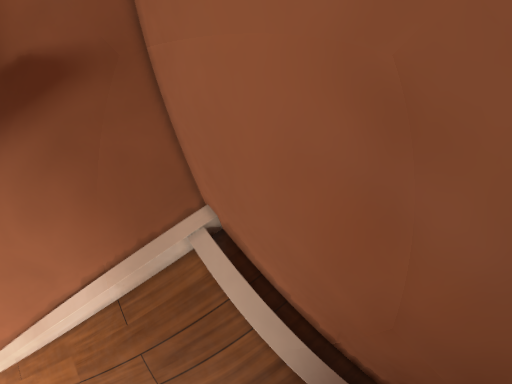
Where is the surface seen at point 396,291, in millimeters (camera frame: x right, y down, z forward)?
(143, 101, 153)

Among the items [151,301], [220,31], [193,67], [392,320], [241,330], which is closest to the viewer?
[220,31]

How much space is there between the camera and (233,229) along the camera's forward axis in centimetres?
67.0

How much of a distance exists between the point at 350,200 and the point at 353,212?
0.041 feet

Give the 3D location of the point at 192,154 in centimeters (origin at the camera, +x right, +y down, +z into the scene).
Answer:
(-18.5, -10.9, 56.2)

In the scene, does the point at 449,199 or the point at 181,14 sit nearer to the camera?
the point at 449,199

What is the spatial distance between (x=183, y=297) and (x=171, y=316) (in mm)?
94

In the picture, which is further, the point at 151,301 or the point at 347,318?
the point at 151,301

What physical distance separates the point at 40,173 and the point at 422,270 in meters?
0.807

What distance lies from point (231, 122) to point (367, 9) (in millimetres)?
213

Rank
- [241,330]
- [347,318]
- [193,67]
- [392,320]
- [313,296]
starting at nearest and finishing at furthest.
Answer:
1. [392,320]
2. [193,67]
3. [347,318]
4. [313,296]
5. [241,330]

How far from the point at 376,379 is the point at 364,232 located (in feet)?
2.152

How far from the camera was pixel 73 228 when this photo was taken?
0.504 m

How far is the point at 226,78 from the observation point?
20.2 centimetres

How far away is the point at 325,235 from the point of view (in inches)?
8.56

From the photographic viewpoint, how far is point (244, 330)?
0.581 meters

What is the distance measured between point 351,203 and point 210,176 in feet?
1.367

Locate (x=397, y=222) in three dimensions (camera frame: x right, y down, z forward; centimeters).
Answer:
(10.4, 2.2, 12.2)

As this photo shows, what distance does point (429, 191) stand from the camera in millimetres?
90

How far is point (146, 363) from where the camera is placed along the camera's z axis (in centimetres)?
48.3

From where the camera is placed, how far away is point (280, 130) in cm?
18.3

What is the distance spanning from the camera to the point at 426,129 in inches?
2.96

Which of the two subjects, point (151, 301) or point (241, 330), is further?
point (151, 301)
